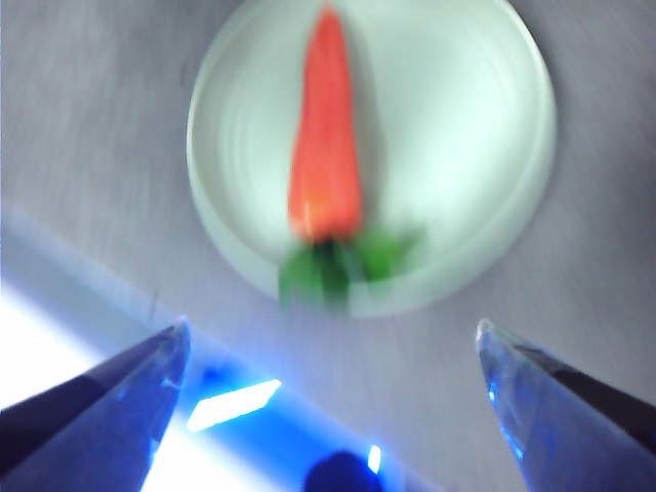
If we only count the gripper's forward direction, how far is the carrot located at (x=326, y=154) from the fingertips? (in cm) Roughly 13 cm ahead of the tips.
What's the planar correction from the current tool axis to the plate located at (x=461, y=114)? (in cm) Shift 7 cm to the right and 5 cm up.
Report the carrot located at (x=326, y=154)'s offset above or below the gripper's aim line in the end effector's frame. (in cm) Shift 3 cm up.
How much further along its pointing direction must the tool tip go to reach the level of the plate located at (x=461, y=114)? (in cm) Around 15 cm to go.
